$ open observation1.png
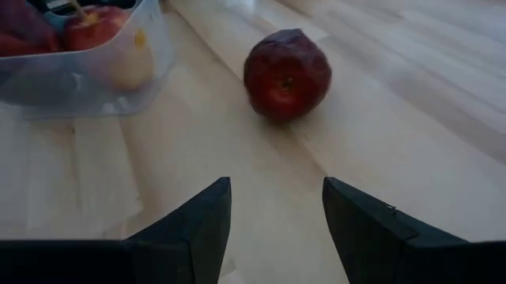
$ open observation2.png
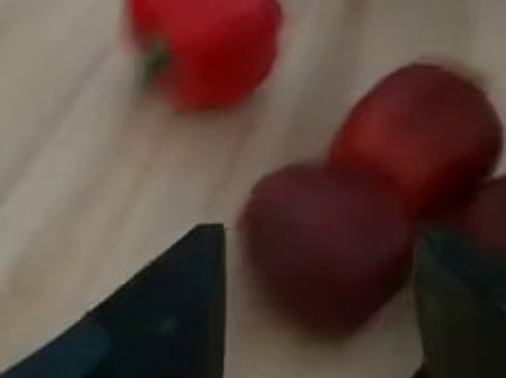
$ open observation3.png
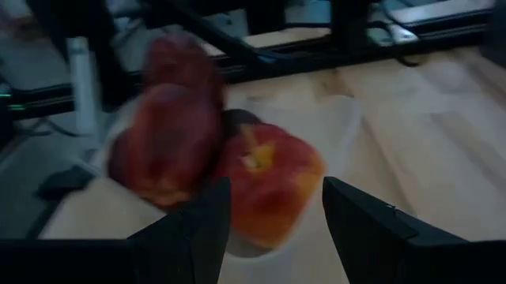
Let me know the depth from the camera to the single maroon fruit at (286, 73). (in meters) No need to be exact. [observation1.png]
0.20 m

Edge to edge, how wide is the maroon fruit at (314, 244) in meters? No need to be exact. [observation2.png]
0.07 m

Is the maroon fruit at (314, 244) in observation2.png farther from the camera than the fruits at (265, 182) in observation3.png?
yep

